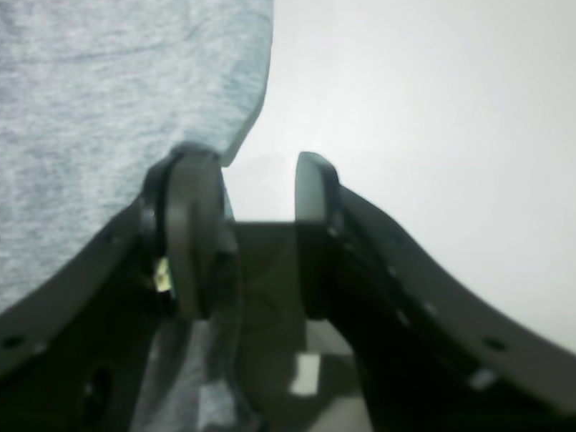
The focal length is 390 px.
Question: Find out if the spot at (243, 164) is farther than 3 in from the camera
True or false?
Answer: true

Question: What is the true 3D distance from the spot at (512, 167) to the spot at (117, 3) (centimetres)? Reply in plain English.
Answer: The distance separating the spot at (512, 167) and the spot at (117, 3) is roughly 14 cm.

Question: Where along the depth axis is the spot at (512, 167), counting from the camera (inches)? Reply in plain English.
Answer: Relative to the camera, the spot at (512, 167) sits at a depth of 5 in.

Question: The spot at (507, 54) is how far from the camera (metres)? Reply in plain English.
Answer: Seen from the camera, the spot at (507, 54) lies at a depth of 0.11 m.

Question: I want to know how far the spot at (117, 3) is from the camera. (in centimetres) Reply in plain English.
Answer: Seen from the camera, the spot at (117, 3) lies at a depth of 13 cm.

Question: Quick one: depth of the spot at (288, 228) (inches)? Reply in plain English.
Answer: From the viewpoint of this photo, the spot at (288, 228) is 5 in away.

